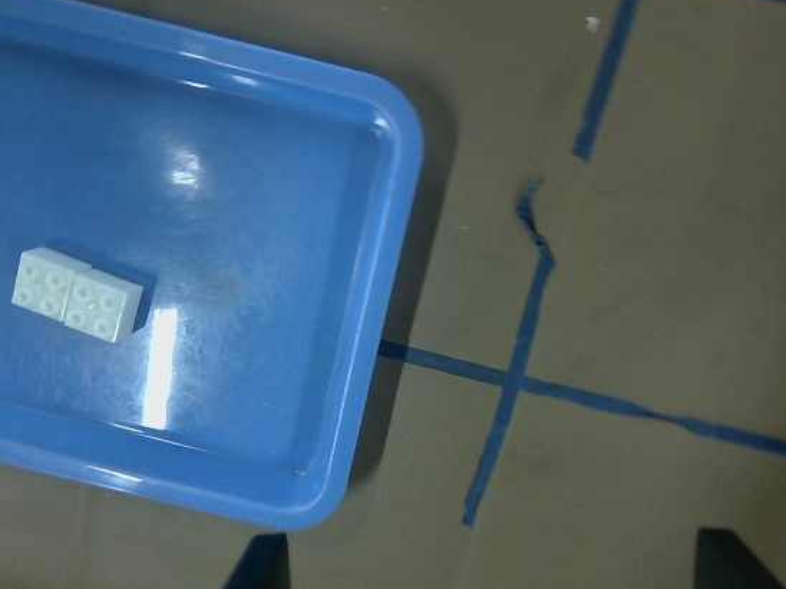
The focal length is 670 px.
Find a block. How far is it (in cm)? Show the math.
Location: (45, 275)
Edge pixels: (36, 311), (58, 254)
Apparent span = sqrt((58 - 36)^2 + (311 - 254)^2) = 61 px
Physical span ≈ 3.6 cm
Depth = focal length * physical span / apparent span = 670 * 3.6 / 61 = 39.5 cm
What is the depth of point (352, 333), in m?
0.383
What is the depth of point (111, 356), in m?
0.417
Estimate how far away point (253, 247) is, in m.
0.395
